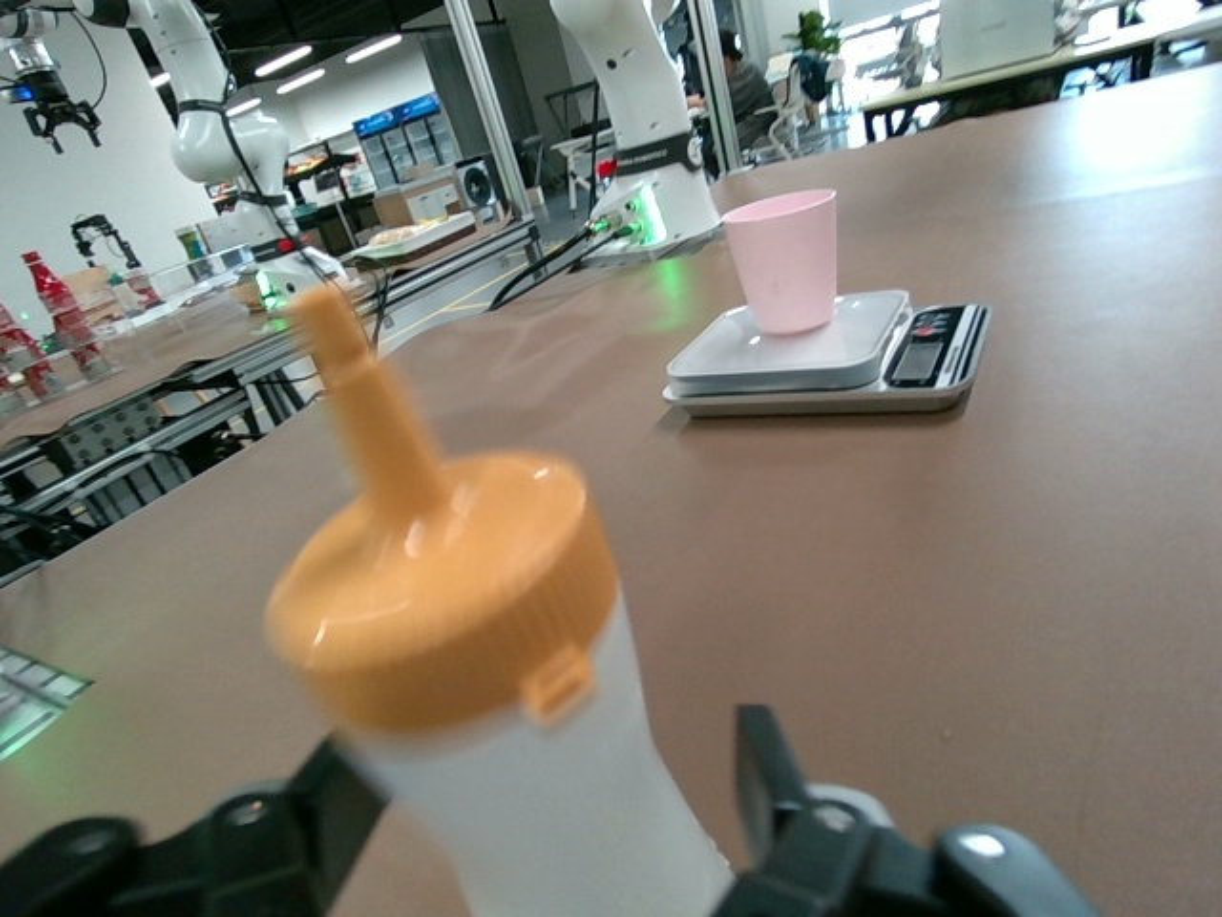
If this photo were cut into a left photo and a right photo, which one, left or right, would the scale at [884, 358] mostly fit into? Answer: right
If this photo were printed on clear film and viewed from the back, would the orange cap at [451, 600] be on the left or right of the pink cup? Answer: right
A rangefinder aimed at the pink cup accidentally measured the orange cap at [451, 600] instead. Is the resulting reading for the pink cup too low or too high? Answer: too low
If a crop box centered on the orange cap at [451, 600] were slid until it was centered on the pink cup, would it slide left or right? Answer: right
